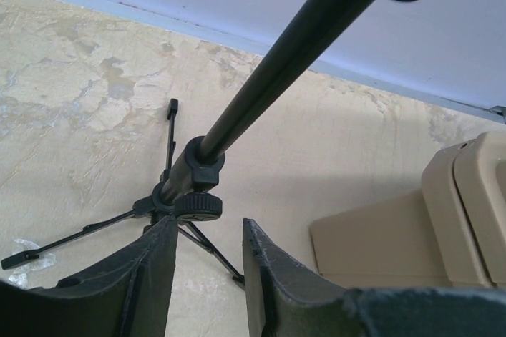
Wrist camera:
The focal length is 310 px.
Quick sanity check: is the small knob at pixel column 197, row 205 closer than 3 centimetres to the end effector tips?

yes

